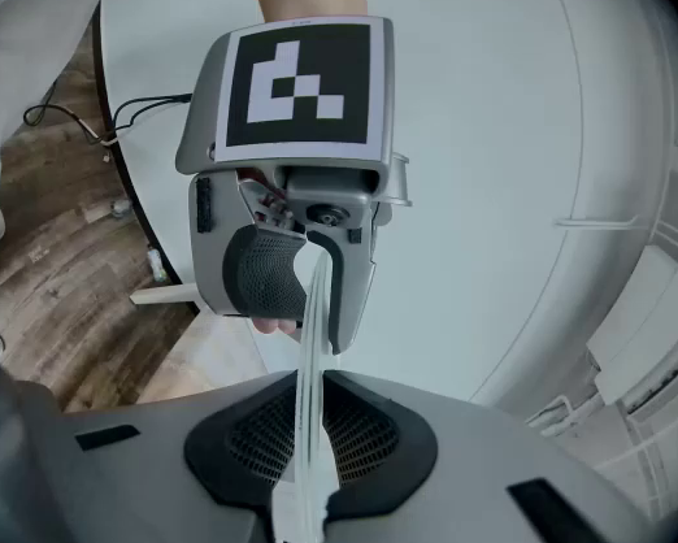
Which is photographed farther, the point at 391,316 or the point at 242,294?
the point at 391,316

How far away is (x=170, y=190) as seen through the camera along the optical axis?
2.111 feet

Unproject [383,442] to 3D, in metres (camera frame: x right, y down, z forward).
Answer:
(0.015, 0.051, 0.048)

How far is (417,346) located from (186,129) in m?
1.347

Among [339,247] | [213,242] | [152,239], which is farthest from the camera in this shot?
[152,239]

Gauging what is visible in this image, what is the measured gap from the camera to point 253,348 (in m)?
0.497

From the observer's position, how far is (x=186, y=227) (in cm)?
74.4

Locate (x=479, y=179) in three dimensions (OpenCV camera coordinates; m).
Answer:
(0.589, -0.373, 0.690)

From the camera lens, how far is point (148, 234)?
0.718 metres

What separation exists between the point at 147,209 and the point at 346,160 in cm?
114.0

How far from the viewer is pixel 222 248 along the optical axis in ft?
0.272

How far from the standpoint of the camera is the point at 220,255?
8.4 centimetres

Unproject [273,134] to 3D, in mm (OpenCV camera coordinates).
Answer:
(-23, -51, 61)

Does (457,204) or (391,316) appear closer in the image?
(457,204)

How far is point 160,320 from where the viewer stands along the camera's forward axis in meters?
0.778

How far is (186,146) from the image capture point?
0.063 meters

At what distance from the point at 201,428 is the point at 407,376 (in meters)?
1.603

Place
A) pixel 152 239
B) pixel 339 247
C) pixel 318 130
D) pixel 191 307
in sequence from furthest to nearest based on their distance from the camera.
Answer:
1. pixel 191 307
2. pixel 152 239
3. pixel 339 247
4. pixel 318 130

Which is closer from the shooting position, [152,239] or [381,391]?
[381,391]

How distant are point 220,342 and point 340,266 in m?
0.387

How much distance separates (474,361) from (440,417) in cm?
175.1

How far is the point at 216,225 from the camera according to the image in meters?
0.080

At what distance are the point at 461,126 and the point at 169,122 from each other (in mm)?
1132
